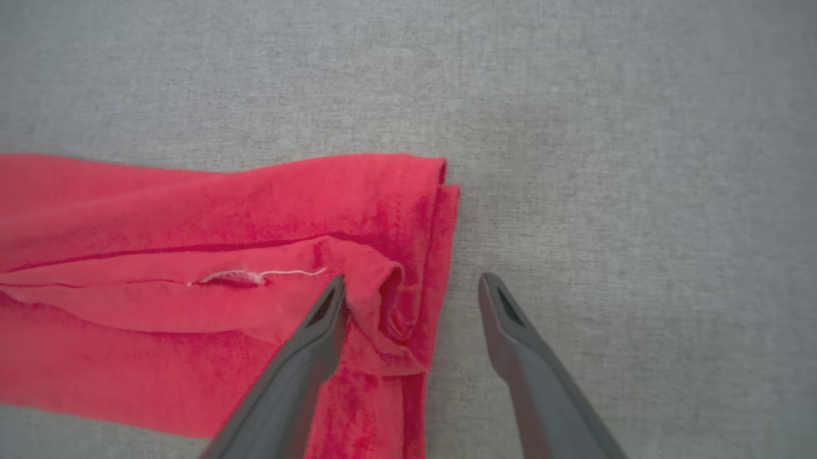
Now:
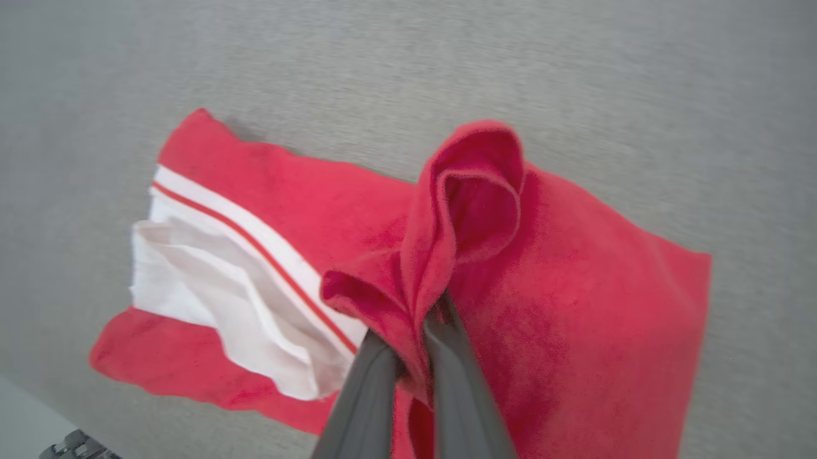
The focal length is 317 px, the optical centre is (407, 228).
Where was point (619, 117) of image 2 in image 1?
[390, 18]
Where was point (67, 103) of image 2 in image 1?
out of view
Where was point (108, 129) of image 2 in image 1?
out of view
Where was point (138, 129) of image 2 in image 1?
out of view
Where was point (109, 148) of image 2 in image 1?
out of view
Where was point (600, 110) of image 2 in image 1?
[370, 15]
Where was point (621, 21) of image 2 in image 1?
out of view
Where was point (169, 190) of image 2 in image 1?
out of view
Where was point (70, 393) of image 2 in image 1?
out of view
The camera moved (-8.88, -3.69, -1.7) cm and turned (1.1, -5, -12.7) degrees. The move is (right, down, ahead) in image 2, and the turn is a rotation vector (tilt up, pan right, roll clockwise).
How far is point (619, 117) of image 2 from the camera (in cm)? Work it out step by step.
Match in image 1: (390, 18)
Lens distortion: small
Without the rotation = (390, 18) rotated by (-1.1, 5, 12.7) degrees = (463, 30)
Shift in x = 463 − 619 = -156 px
Pixels from centre = 463 − 407 = 56 px
Depth = (focal length × move right − pixels from centre × move ahead) ÷ shift = (317 × (-8.88) − 56 × (-1.7)) ÷ (-156) = (-2814.96 − (-95.2)) ÷ (-156) = -2719.76 ÷ (-156) = 17.4 cm
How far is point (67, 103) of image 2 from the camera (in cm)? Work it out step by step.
Match in image 1: out of view, so can't triangulate
Estimated depth ≈ 25.8 cm
